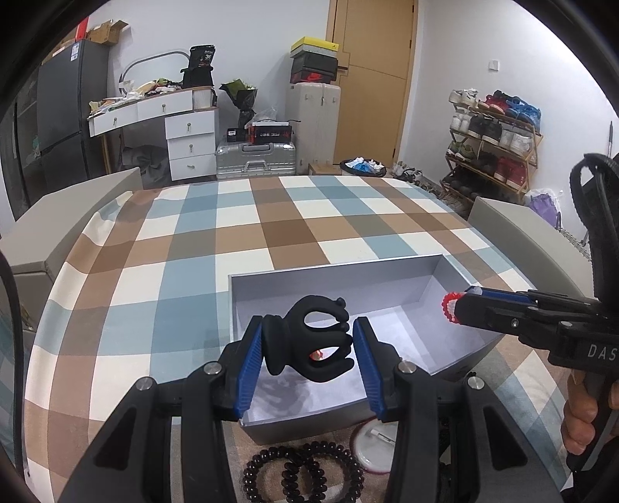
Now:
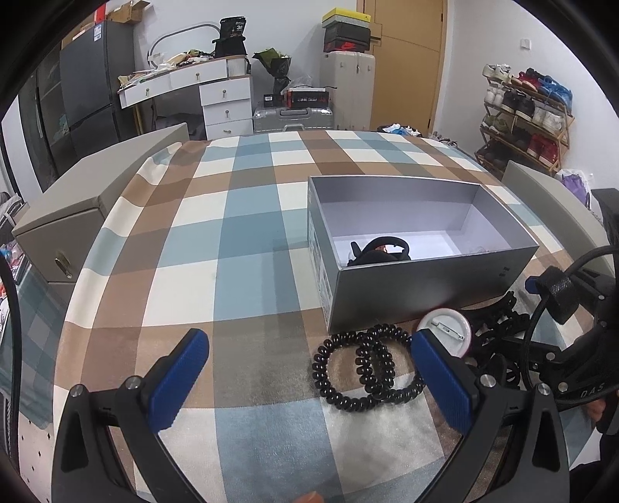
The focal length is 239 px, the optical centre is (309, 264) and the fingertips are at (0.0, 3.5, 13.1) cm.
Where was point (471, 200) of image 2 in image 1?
[431, 271]
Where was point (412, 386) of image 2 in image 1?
[349, 495]
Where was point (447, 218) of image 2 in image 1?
[403, 293]
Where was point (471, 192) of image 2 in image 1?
[432, 263]
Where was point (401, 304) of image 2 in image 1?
[339, 416]
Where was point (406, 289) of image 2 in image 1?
[341, 410]
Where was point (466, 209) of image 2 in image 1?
[426, 280]
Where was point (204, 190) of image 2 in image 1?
[143, 259]
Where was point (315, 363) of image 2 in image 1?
[245, 478]
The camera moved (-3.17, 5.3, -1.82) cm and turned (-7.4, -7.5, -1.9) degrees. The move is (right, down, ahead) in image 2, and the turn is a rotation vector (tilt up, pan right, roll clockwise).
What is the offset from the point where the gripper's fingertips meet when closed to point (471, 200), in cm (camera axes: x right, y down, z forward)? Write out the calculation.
Match in image 1: (431, 271)
Lens distortion: too large to triangulate
Estimated depth ≈ 20.3 cm
Right of the camera ≈ 17.0 cm
Down from the camera ≈ -6.8 cm
Offset = (right, down, depth) - fingertips = (17.0, -6.8, 20.3) - (0.0, 3.5, 13.1) = (17.0, -10.3, 7.2) cm
Between the fingers? no
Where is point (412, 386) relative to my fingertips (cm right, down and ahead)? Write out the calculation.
Match in image 1: (349, 495)
Lens distortion: too large to triangulate
Estimated depth ≈ 11.6 cm
Right of the camera ≈ 5.9 cm
Down from the camera ≈ 7.1 cm
Offset = (right, down, depth) - fingertips = (5.9, 7.1, 11.6) - (0.0, 3.5, 13.1) = (5.9, 3.6, -1.5) cm
Between the fingers? no
